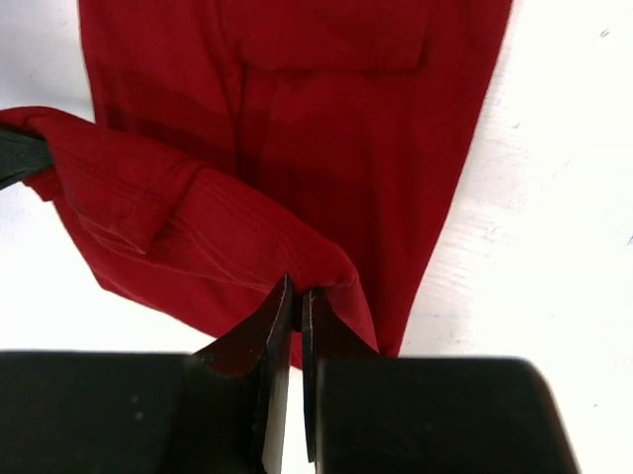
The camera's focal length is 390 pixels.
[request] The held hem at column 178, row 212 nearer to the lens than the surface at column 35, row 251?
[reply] Yes.
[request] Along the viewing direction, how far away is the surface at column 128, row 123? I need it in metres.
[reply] About 0.253 metres.
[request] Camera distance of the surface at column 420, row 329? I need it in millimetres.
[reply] About 255 millimetres.
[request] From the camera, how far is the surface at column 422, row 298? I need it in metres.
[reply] About 0.247 metres.
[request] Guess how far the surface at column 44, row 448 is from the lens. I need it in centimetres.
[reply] About 3.0 centimetres.
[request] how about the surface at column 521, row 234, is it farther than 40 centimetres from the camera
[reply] No.
